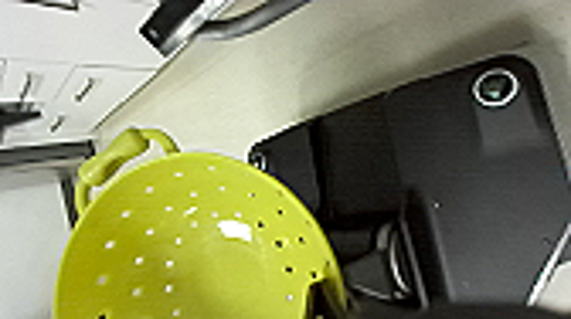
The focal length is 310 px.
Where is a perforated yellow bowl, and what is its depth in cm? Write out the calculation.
Pixel: (198, 246)
Opposite edges: (73, 235), (321, 235)
Size in the image = 321 - 73 = 248 px
Actual size ≈ 12.8 cm
Distance from the camera = focal length × actual size / size in the image = 310 × 12.8 / 248 = 16.0 cm
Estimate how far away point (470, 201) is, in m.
0.49
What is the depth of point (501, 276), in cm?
46.0
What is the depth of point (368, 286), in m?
0.46
